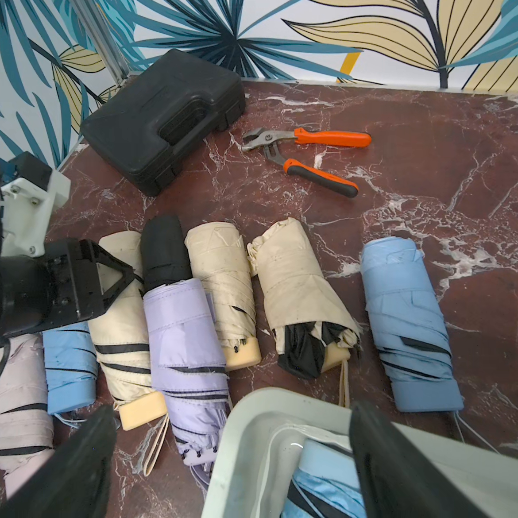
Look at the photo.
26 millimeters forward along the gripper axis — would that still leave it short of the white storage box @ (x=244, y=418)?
yes
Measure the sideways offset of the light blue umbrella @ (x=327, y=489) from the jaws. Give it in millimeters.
right 73 millimeters
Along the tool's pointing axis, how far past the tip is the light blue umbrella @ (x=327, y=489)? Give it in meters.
0.070 meters
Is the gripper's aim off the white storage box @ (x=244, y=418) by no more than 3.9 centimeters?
no
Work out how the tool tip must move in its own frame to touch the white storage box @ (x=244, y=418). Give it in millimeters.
right 5 millimeters; down 77 millimeters; forward 55 millimeters
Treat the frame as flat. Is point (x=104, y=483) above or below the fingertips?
below
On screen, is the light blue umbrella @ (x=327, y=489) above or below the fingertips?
below
